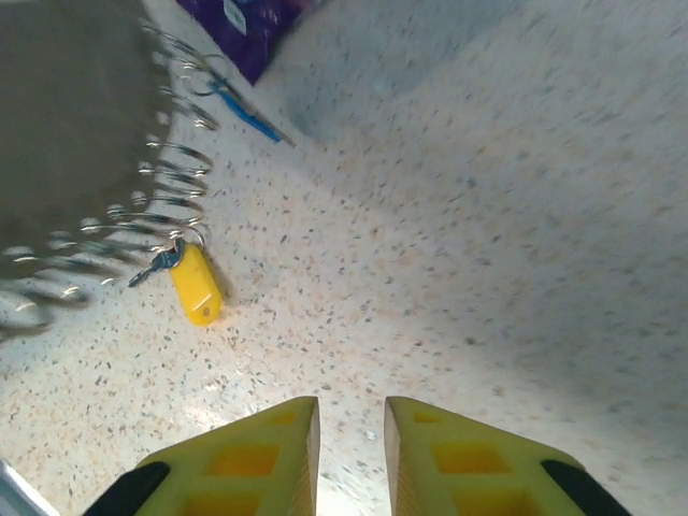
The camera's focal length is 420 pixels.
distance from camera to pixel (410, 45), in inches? Around 8.7 inches.
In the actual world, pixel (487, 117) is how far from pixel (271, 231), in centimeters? Around 12.2 centimeters.
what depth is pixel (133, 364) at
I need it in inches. Around 8.9 inches.
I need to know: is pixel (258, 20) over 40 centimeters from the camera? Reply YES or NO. NO.
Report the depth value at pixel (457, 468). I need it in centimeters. Around 7.2 centimeters.
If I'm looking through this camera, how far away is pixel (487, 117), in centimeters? Around 20.5 centimeters.
